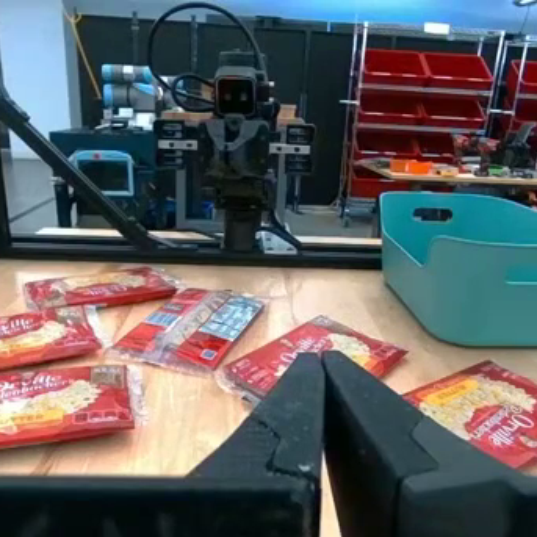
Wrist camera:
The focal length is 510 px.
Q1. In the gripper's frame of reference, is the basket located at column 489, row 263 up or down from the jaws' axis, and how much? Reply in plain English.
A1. For the arm to point straight at the basket located at column 489, row 263, its up/down shift in the gripper frame is 3.8in down.

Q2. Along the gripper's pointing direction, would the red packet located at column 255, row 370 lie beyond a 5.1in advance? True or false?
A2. True

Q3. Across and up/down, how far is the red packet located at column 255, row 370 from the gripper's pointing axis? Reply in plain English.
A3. To line the gripper up with the red packet located at column 255, row 370 in its own frame, it should move 0.8in to the left and 6.8in down.

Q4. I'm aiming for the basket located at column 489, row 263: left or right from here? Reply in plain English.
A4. Right.

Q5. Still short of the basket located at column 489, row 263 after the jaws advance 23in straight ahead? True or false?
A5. False

